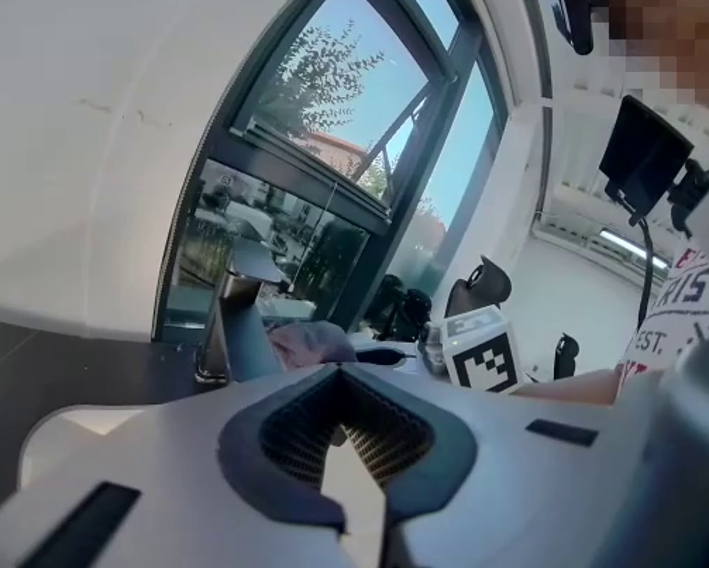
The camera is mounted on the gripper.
Question: Report the depth value at point column 162, row 119.
Answer: Roughly 136mm from the viewpoint.

Question: Report the depth value at point column 261, row 261.
Answer: Roughly 194mm from the viewpoint.

Question: Report the depth value at point column 509, row 245.
Answer: Roughly 2140mm from the viewpoint.

